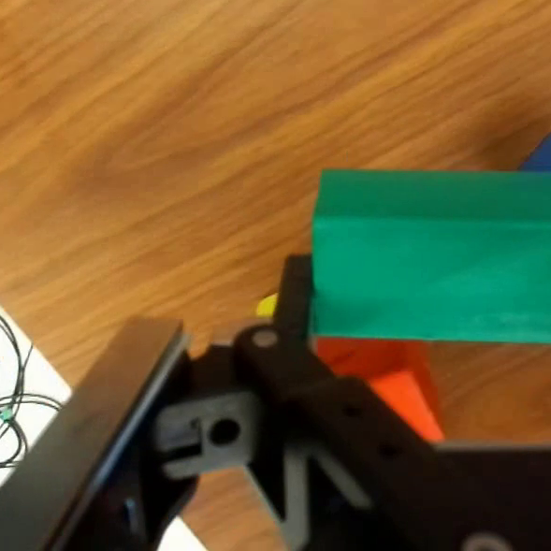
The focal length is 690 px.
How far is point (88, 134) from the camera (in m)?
0.264
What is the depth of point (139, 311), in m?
0.292
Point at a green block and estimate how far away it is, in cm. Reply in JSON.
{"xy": [459, 254], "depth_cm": 14.3}
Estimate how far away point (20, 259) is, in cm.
28.6
